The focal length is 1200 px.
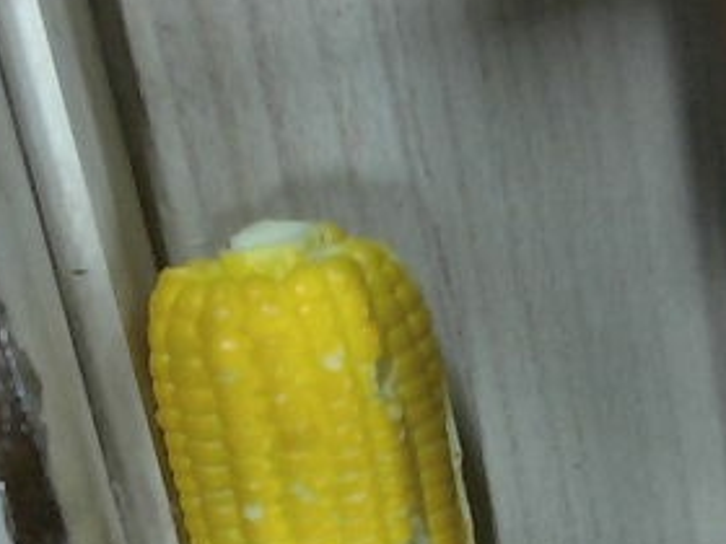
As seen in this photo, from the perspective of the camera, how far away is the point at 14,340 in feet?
0.59

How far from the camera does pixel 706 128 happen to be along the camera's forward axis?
24.5cm

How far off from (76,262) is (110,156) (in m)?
0.03

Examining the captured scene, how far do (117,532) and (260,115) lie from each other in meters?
0.09

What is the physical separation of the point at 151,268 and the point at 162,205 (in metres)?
0.01

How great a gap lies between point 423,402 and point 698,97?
87 millimetres

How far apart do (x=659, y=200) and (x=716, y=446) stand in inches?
2.07

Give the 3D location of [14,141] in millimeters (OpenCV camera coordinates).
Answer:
(-58, -22, 200)

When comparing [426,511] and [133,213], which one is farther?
[133,213]

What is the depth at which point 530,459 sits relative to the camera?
0.25 meters

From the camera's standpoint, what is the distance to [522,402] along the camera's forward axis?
0.25 metres

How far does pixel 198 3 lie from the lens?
0.24m

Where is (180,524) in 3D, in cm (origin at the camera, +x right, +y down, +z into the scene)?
(-3.3, 4.5, 21.2)

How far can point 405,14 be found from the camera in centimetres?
24.2

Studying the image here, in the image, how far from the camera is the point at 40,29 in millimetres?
203

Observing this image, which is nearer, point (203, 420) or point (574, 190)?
point (203, 420)

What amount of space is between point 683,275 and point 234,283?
9.8 centimetres

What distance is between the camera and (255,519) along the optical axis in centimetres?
20.1

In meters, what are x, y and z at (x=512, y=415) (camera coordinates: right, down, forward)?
(0.031, 0.030, 0.252)

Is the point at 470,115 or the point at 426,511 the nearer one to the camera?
the point at 426,511

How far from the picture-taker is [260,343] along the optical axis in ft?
0.65
